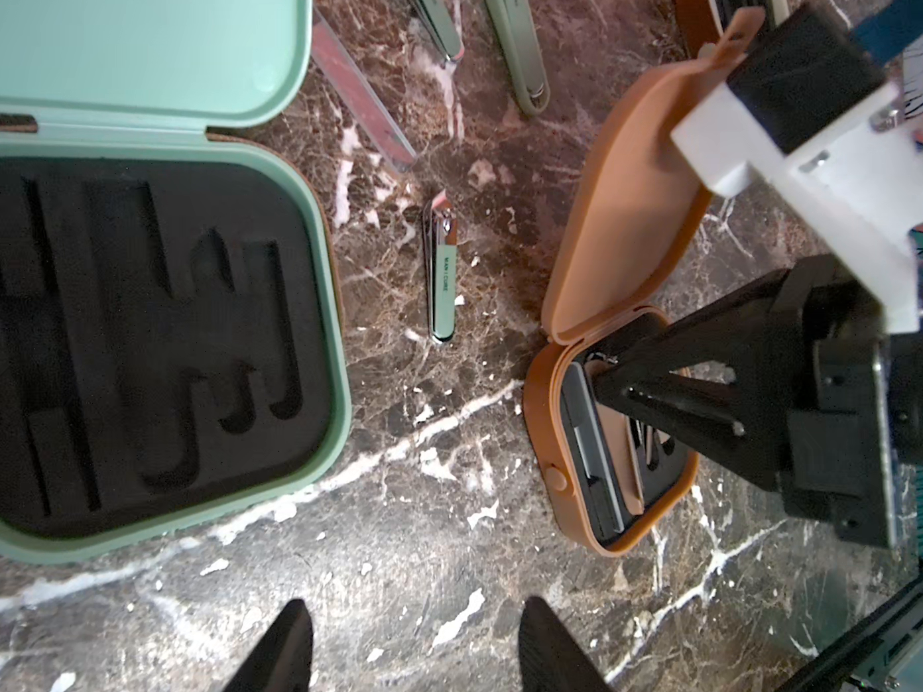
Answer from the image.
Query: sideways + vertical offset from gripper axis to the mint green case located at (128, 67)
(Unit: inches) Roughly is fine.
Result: Shift 3 in to the left and 4 in up.
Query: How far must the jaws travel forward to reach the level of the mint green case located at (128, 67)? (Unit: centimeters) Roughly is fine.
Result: 8 cm more.
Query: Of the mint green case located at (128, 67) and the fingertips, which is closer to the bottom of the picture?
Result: The fingertips are closer to the bottom edge than the mint green case located at (128, 67).
